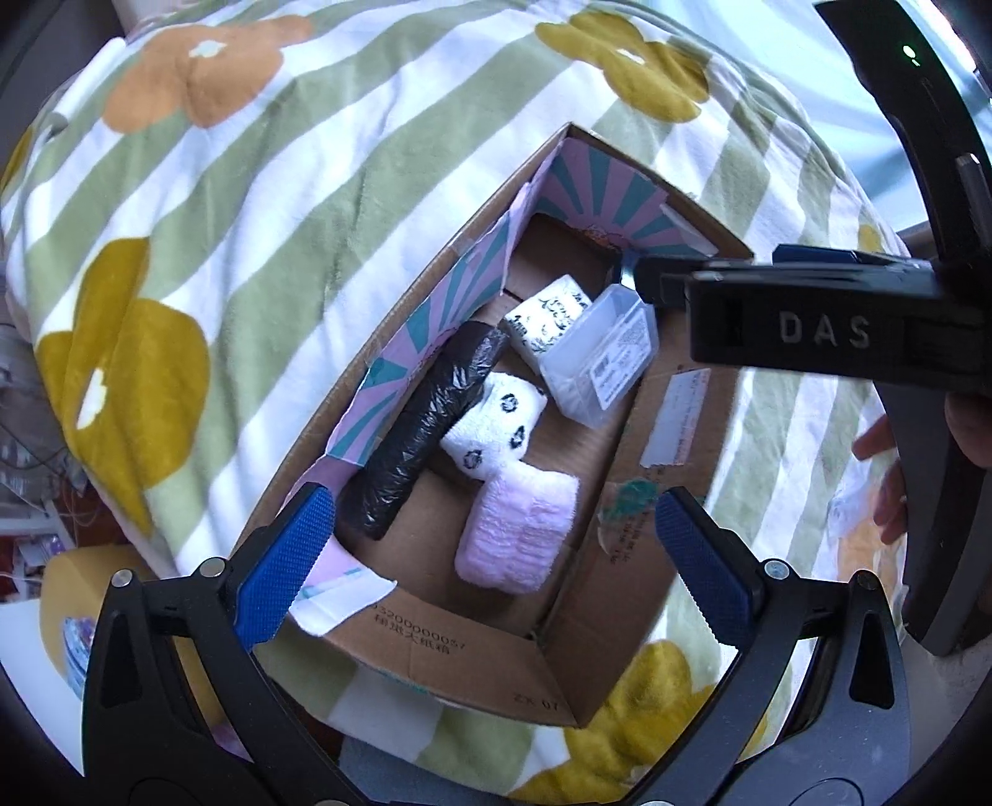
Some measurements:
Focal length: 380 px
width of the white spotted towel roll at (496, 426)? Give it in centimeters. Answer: 4.0cm
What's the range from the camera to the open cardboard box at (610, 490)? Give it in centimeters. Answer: 22.9cm
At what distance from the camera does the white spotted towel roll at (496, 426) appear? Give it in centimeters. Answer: 21.6cm
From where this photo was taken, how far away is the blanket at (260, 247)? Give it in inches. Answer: 9.4in
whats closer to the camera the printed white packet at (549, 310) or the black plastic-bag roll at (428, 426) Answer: the black plastic-bag roll
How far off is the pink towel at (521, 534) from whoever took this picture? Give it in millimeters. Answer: 190mm
